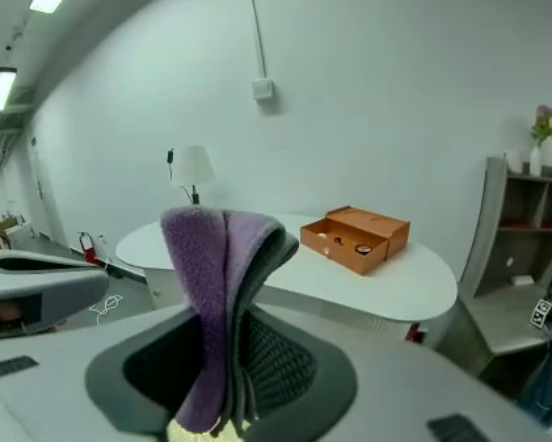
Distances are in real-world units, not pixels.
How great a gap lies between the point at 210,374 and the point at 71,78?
2488mm

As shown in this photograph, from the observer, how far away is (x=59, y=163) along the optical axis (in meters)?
1.355

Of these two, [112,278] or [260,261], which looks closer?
[260,261]

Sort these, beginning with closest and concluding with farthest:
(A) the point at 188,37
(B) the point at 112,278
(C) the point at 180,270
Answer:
(C) the point at 180,270
(A) the point at 188,37
(B) the point at 112,278

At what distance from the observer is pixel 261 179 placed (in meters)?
0.938

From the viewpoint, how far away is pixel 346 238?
0.661 m

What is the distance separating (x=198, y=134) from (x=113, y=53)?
103.9 centimetres

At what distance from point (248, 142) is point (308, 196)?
37.5 cm

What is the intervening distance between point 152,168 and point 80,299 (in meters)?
1.233

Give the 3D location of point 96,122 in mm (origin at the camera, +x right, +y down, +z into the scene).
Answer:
(-1392, -792, 1038)

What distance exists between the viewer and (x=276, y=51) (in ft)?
2.327

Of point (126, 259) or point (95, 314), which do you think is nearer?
point (126, 259)

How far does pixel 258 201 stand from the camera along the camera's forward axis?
38.60 inches

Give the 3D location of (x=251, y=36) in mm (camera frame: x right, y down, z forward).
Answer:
(-62, -846, 696)

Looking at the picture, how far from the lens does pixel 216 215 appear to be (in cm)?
9.9

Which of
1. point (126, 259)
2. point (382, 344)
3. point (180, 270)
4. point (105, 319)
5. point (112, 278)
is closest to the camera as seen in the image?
point (180, 270)

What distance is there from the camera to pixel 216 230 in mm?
97

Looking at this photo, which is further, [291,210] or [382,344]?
[291,210]

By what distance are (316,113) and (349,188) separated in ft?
1.127

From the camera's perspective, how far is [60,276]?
3.11 inches

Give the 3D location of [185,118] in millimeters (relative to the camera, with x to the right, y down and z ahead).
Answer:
(-466, -556, 902)

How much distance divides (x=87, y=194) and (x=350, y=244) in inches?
85.81

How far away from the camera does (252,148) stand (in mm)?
894
